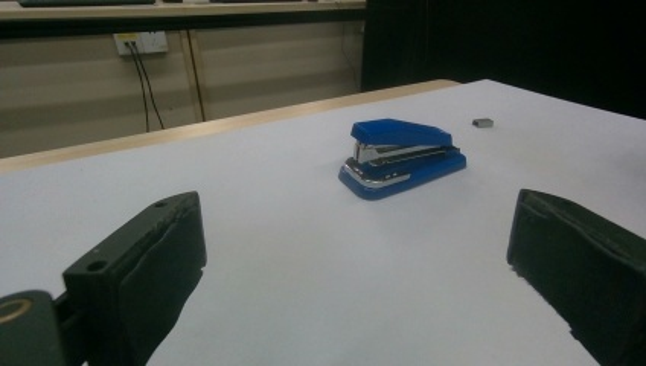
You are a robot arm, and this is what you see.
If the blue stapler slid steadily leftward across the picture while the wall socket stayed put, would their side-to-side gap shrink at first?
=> yes
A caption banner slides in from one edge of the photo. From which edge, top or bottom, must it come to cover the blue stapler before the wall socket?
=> bottom
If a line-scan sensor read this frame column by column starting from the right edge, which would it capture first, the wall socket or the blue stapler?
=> the blue stapler
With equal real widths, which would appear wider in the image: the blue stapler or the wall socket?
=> the blue stapler
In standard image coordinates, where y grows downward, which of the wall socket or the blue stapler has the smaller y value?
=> the wall socket
